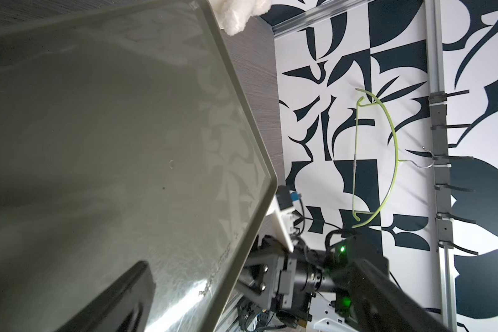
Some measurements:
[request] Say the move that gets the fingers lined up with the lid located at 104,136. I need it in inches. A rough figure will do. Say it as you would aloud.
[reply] three inches to the left, then two inches up
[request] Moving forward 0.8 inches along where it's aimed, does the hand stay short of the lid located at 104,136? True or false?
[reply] true
